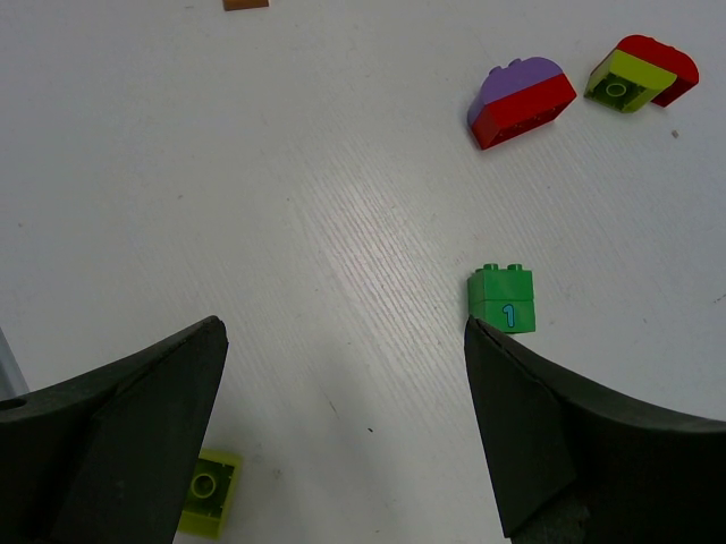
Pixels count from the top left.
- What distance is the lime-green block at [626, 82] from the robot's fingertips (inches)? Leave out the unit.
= 12
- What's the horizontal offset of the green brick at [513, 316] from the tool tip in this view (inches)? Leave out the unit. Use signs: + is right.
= +4
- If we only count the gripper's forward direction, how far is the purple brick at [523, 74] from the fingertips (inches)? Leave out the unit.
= 8
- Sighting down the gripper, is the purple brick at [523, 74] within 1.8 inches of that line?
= no
